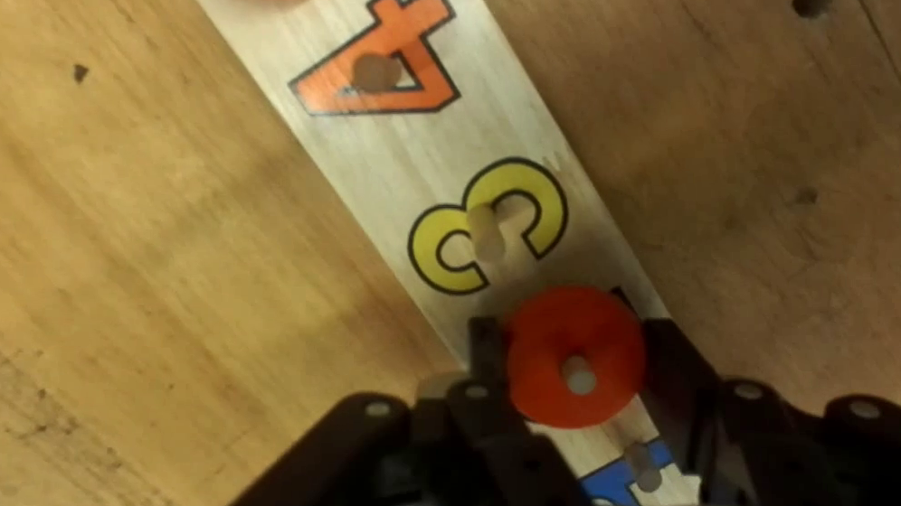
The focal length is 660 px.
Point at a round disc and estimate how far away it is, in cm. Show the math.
Location: (545, 343)
Edge pixels: (576, 285), (576, 428)
Size in pixels = 428 - 285 = 143 px
Real size ≈ 3.5 cm
Distance = focal length * real size / size in pixels = 660 * 3.5 / 143 = 16.2 cm
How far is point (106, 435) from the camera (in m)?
0.195
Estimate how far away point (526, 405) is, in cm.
16.4
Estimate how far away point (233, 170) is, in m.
0.171
